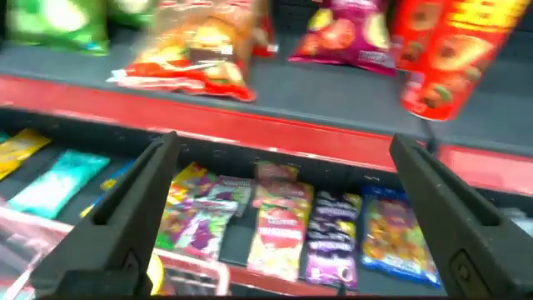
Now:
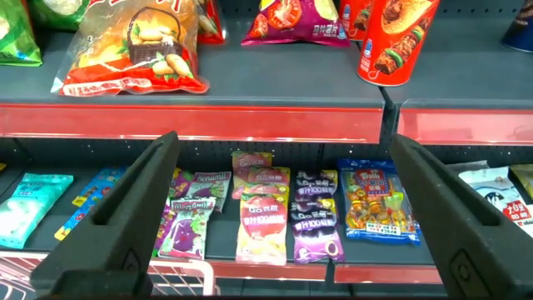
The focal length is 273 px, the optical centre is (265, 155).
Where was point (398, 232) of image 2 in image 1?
[418, 271]
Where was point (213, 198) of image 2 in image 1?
[235, 203]
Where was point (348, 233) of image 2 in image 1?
[365, 261]
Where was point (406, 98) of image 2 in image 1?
[447, 135]
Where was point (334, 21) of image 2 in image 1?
[386, 50]
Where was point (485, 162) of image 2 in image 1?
[521, 212]
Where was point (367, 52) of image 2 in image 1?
[414, 84]
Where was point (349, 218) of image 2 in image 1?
[367, 246]
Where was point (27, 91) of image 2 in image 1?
[92, 77]
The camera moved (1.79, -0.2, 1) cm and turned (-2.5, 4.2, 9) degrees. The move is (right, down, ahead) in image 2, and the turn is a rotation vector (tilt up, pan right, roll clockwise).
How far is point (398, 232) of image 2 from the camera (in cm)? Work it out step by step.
Same point in image 1: (418, 271)
Lens distortion: small
Corrected for the turn = (418, 271) rotated by (2.5, -4.2, -9) degrees = (405, 231)
Disparity in x = 405 − 398 = 7 px, too small to triangulate
Estimated depth ≈ 60.6 cm
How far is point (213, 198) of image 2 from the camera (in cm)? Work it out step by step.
Same point in image 1: (235, 203)
Lens distortion: small
Corrected for the turn = (235, 203) rotated by (2.5, -4.2, -9) degrees = (222, 197)
Disparity in x = 222 − 213 = 9 px, too small to triangulate
Estimated depth ≈ 66.6 cm
